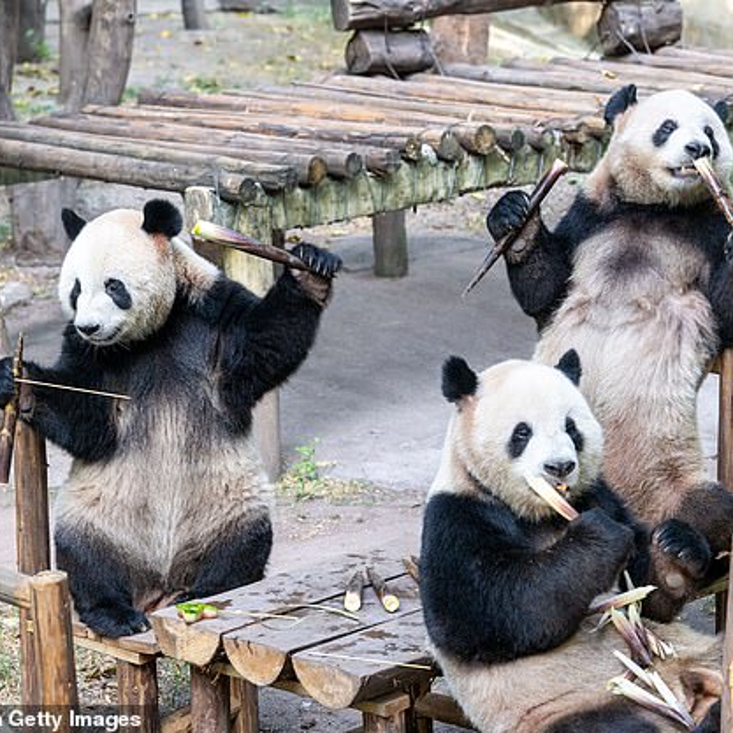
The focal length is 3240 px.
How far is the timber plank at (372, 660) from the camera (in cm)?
835.2
